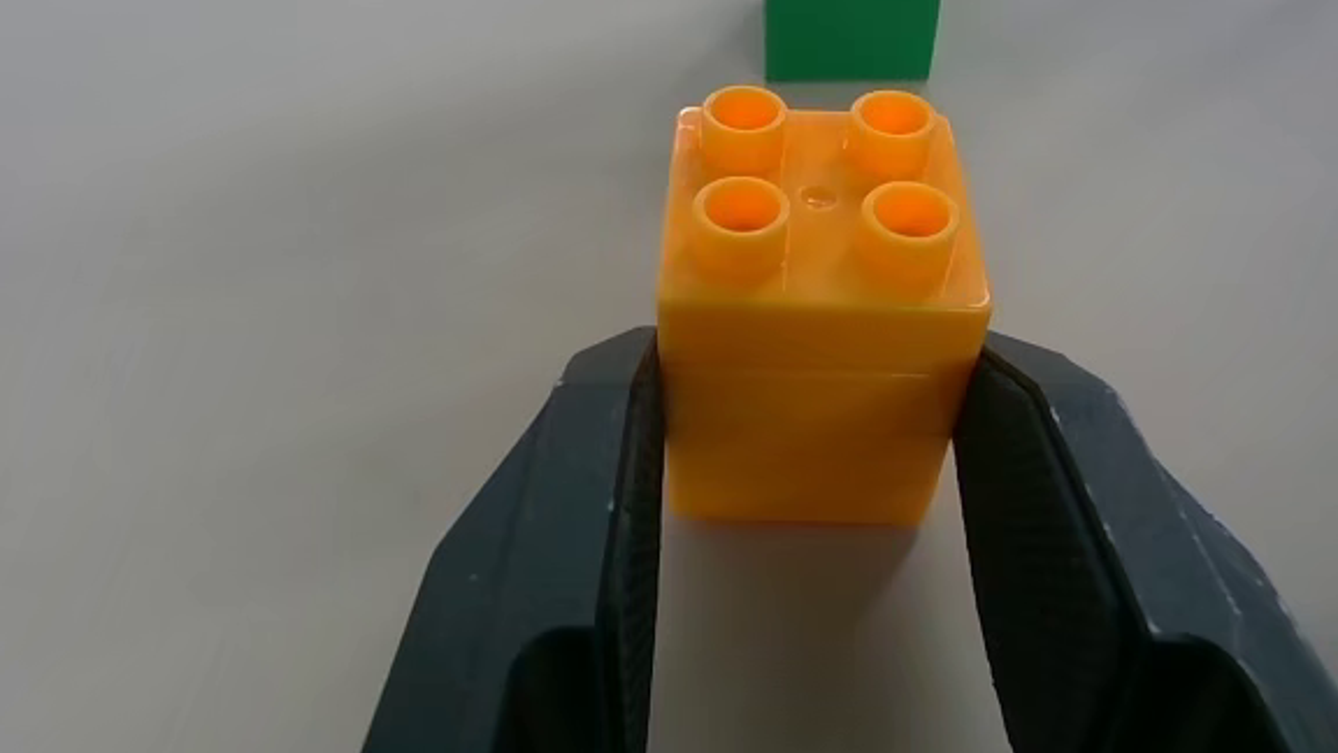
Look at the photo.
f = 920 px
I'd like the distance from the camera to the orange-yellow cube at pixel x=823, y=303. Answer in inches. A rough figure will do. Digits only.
3
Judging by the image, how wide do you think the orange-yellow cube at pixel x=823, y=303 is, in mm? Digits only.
30
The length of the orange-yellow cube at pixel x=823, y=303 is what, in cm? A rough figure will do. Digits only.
5
